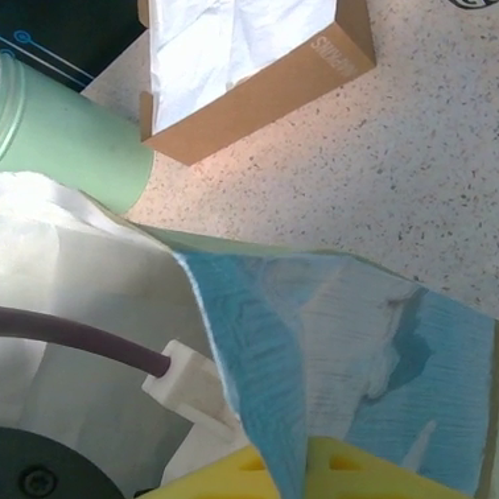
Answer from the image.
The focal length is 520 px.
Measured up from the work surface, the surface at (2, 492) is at 0.257 meters.
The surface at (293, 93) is 0.018 meters above the work surface.
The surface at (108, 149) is 0.051 meters above the work surface.
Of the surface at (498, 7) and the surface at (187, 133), the surface at (498, 7) is lower.
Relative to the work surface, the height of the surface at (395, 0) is 0.000 meters.
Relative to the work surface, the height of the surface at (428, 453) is 0.172 meters.
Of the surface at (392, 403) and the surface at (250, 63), the surface at (392, 403) is higher.
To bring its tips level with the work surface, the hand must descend 0.224 meters.
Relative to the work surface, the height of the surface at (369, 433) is 0.195 meters.
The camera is 0.304 meters above the work surface.
